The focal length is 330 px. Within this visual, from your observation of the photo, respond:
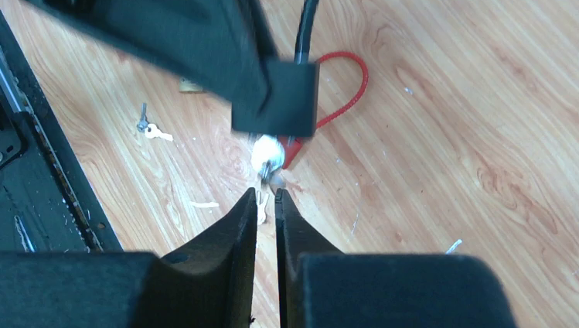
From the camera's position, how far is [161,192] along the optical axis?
0.370 m

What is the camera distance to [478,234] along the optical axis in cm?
31.0

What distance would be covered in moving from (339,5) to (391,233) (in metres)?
0.240

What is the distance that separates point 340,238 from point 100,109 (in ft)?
1.043

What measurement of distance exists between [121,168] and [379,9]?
335 millimetres

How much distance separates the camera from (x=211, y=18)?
11.4 cm

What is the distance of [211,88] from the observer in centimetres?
12.2

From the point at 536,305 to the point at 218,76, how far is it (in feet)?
1.113

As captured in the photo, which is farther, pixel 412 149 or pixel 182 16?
pixel 412 149

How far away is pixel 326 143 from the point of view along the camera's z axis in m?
0.341

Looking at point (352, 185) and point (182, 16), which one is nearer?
point (182, 16)

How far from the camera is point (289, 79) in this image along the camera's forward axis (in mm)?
122

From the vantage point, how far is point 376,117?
0.334 m

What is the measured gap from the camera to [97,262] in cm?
3.4

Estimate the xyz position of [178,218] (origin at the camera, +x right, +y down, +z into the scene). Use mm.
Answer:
(-123, 60, 365)

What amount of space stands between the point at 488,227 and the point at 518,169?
0.061 m

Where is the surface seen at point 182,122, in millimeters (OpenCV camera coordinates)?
(-121, -47, 371)

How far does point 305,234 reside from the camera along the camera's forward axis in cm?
9.4

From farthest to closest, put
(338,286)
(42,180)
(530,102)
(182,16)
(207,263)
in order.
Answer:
(42,180), (530,102), (182,16), (207,263), (338,286)

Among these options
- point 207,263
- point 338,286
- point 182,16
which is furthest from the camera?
point 182,16

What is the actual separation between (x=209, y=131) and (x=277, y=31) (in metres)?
0.133

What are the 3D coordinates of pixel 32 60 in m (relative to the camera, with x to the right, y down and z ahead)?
(-0.334, -0.134, 0.415)

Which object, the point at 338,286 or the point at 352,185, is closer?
the point at 338,286
